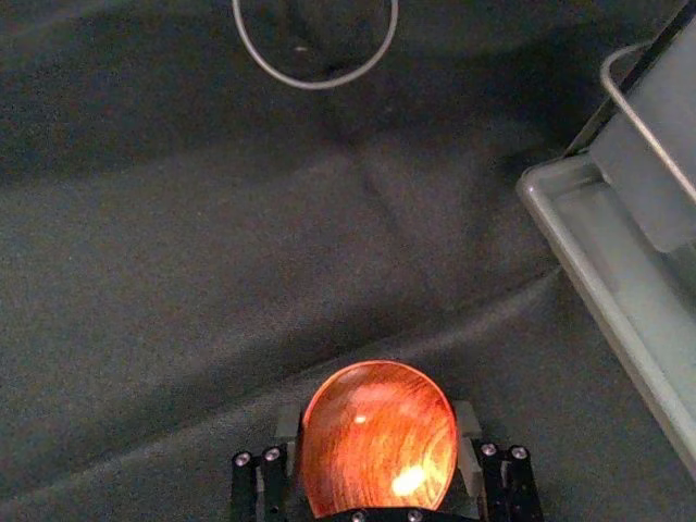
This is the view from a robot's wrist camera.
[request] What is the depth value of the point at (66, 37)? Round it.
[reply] Depth: 11 in.
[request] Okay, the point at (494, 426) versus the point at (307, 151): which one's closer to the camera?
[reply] The point at (494, 426) is closest.
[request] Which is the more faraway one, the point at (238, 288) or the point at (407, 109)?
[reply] That's the point at (407, 109).
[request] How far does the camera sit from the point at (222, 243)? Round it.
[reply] I'd say 9 in.
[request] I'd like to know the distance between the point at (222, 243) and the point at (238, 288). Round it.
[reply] It's about 1 in.
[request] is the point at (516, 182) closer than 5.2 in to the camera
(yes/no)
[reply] no
